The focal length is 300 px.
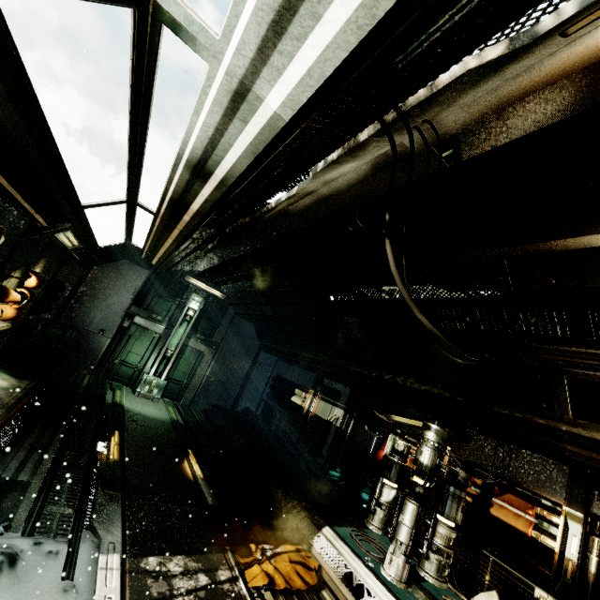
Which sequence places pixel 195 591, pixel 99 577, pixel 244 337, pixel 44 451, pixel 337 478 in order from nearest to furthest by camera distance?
1. pixel 99 577
2. pixel 195 591
3. pixel 44 451
4. pixel 337 478
5. pixel 244 337

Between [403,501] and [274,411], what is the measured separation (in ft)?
25.7

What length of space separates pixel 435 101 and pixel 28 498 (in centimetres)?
591

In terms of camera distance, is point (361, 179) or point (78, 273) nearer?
point (361, 179)

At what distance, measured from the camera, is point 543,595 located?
432 cm

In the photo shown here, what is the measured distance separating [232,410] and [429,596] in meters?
9.31

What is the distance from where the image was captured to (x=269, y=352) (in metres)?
12.5

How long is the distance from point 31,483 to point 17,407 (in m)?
1.64

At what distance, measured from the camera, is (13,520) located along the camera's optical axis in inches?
130

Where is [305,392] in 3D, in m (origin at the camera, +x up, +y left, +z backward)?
(-3.41, -0.19, -11.08)

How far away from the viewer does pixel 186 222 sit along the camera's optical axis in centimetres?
454

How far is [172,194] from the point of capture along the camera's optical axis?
3783 mm

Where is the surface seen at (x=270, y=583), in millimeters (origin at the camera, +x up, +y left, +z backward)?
(-3663, 381, -3875)

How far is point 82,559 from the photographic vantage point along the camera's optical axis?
10.5 ft

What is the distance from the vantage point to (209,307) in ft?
40.2

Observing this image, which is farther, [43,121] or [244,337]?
[244,337]

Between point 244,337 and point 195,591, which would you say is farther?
point 244,337

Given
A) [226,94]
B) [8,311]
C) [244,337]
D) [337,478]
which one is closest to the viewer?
[226,94]

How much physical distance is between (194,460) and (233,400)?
5.86 m

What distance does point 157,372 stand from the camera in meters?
10.8

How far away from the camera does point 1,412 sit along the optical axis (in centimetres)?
447

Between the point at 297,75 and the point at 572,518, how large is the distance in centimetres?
666

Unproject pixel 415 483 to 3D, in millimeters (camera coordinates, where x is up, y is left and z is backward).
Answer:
(-3021, -1909, -4945)
